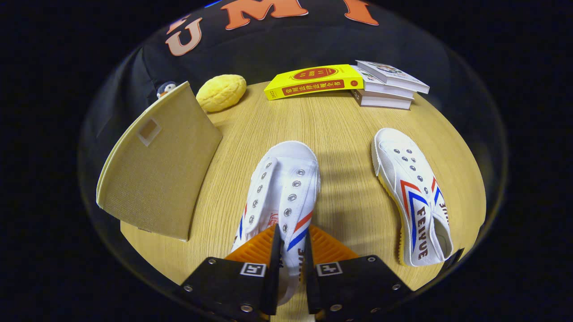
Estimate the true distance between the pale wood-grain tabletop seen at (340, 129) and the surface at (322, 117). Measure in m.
I'd say 0.058 m.
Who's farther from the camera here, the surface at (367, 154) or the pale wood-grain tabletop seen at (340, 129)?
The pale wood-grain tabletop seen at (340, 129), by depth.
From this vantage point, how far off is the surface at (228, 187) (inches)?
The camera is 8.7 in from the surface at (228, 187).
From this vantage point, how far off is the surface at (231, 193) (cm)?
The surface at (231, 193) sits about 21.4 cm away.
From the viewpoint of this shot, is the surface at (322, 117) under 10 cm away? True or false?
False.
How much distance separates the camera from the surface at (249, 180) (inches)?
I'd say 8.9 in.
